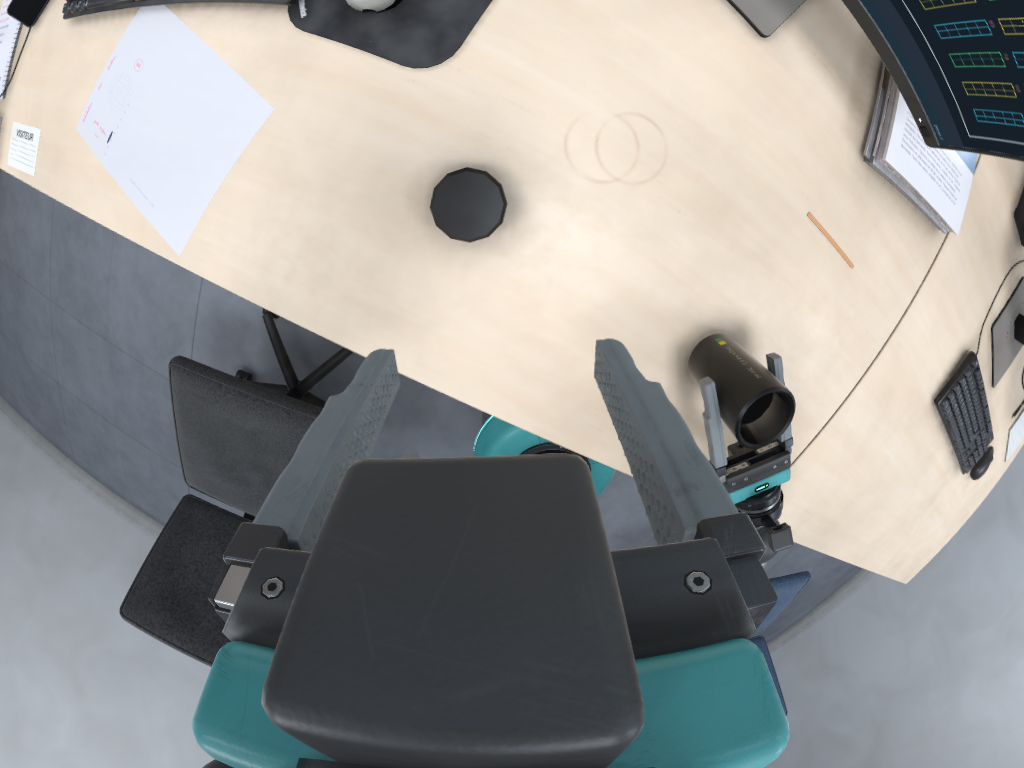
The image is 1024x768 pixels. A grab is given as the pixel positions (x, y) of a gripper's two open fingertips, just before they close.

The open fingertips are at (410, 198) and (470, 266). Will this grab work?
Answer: No

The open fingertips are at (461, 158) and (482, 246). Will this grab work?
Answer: Yes

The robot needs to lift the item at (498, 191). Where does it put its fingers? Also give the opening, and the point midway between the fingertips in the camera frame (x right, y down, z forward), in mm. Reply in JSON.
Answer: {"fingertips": [[436, 170], [503, 236]], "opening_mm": 88, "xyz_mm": [-38, -166, 358]}

